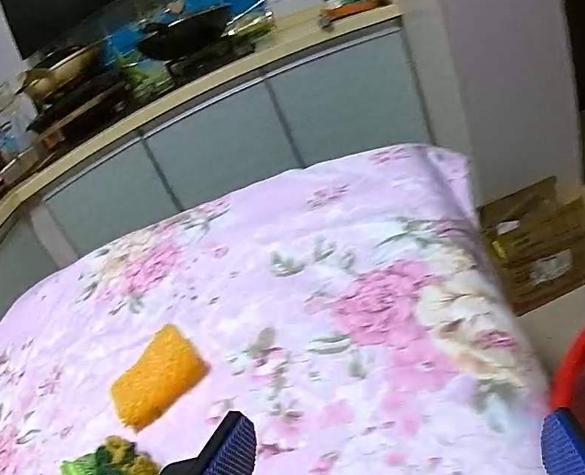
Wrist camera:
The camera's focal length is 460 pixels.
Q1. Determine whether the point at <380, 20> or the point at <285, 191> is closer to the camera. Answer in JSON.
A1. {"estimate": "point at <285, 191>"}

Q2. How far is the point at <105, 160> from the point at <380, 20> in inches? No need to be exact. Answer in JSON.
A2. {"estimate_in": 32}

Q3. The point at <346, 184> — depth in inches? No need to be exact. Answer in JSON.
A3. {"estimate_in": 19}

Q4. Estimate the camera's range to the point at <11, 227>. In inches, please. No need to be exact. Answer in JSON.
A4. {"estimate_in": 45}

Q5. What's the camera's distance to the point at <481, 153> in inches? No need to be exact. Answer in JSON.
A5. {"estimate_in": 41}

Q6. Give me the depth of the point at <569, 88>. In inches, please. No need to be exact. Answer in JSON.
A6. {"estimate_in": 38}

